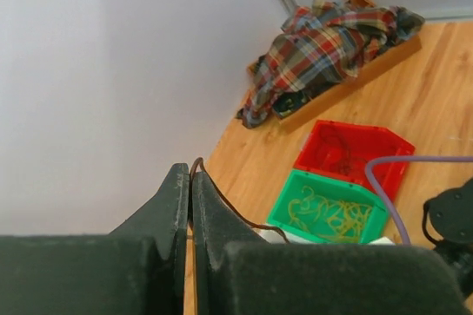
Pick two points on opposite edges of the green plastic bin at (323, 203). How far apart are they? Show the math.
Real span ~ 18.6 cm
Edge pixels: (278, 199), (384, 226)
Span in the image = sqrt((384 - 278)**2 + (226 - 199)**2) = 109 px
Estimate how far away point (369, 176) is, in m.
0.689
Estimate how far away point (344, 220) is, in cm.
69.0
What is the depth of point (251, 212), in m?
0.838
